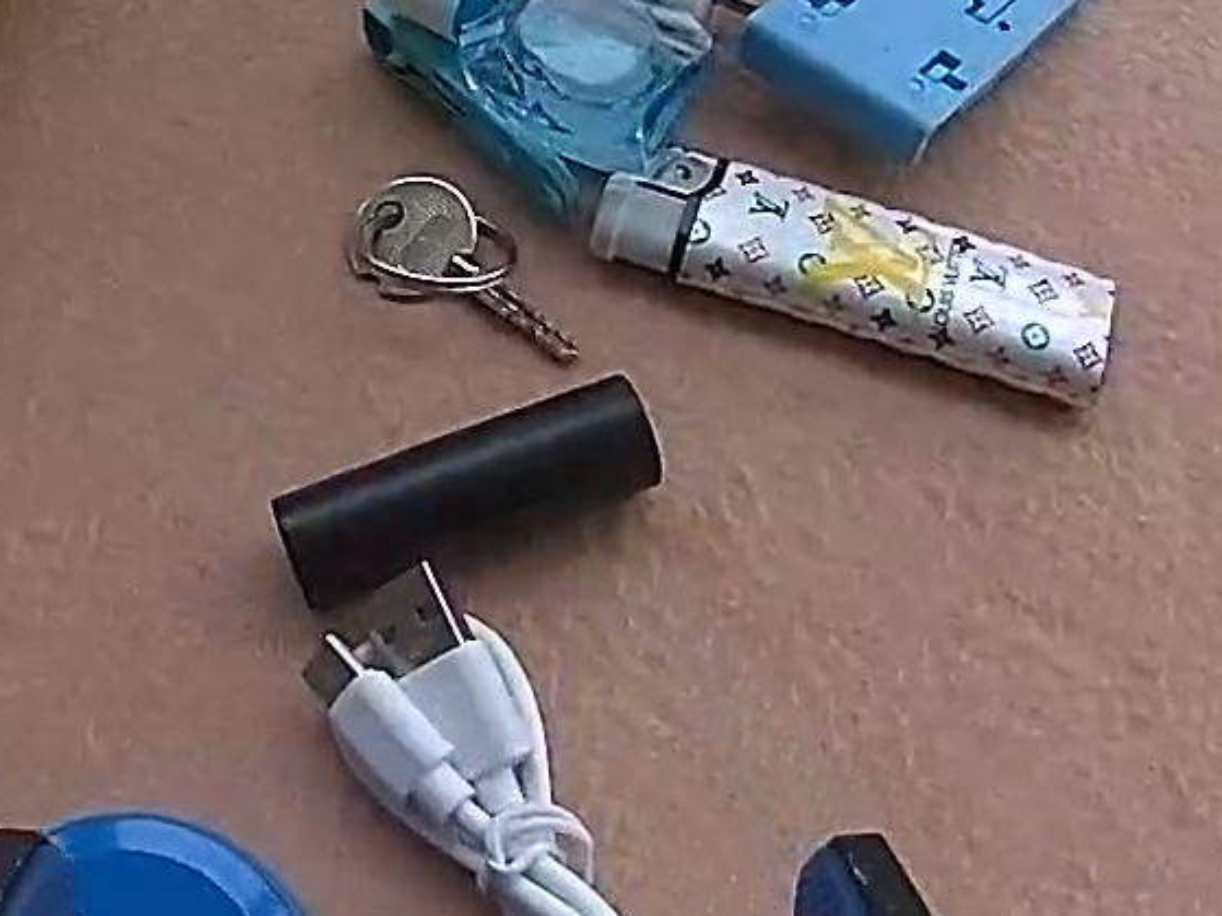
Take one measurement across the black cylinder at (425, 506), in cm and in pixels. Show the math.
Real size ≈ 5.1 cm
Opposite edges: (289, 557), (650, 424)
Size in pixels = √((650 − 289)² + (557 − 424)²) = 385 px
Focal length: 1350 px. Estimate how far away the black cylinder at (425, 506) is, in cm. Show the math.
Distance = focal length × real size ÷ size in pixels = 1350 × 5.1 ÷ 385 = 17.9 cm
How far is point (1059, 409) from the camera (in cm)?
18.4
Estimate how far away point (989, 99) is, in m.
0.21
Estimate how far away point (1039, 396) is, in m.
0.18
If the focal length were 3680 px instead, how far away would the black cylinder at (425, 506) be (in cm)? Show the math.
Distance = focal length × real size ÷ size in pixels = 3680 × 5.1 ÷ 385 = 48.7 cm
